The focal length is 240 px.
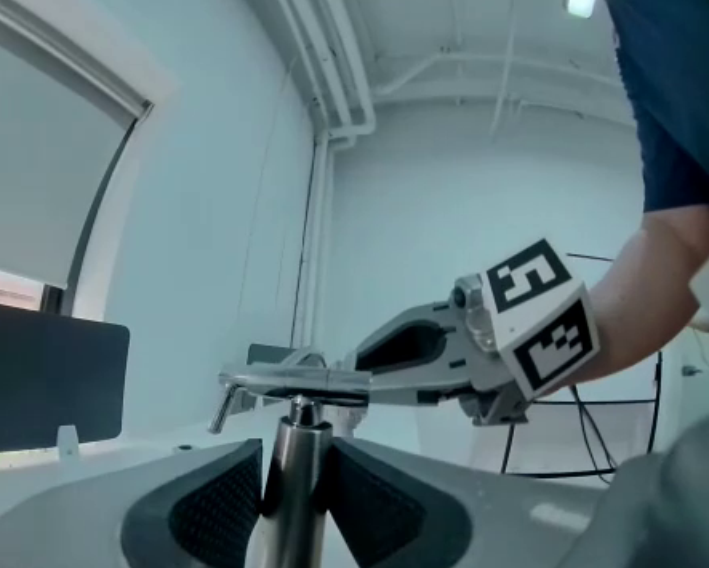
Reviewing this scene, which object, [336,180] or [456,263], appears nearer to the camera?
[456,263]

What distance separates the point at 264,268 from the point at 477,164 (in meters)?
1.905

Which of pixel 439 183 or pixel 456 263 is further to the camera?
pixel 439 183

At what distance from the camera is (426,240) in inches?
69.87

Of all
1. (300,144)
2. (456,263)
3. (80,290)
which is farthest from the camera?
(456,263)

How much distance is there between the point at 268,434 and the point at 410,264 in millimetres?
1447

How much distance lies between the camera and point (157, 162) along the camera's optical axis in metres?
0.504

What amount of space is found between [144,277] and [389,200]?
1749 millimetres

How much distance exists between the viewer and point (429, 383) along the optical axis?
17.5cm

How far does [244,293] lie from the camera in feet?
2.926

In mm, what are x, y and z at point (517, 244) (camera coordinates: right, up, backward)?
(1196, 316, -1694)

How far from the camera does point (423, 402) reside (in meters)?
0.179

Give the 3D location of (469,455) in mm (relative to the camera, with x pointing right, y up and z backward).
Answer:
(804, -1063, -1311)

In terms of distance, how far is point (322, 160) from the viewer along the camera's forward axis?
1.736 m

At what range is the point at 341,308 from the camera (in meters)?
1.700

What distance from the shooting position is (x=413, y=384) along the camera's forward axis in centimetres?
17.8

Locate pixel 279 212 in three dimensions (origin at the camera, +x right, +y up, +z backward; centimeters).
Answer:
(-37.8, 38.5, -121.1)

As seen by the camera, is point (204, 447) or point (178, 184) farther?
point (178, 184)

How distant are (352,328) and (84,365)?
149.7 cm

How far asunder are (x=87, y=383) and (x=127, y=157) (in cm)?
66.8

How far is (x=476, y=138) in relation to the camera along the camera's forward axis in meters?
1.993

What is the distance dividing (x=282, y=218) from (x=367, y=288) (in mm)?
772

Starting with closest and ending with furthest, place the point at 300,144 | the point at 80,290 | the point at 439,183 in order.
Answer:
the point at 80,290 < the point at 300,144 < the point at 439,183
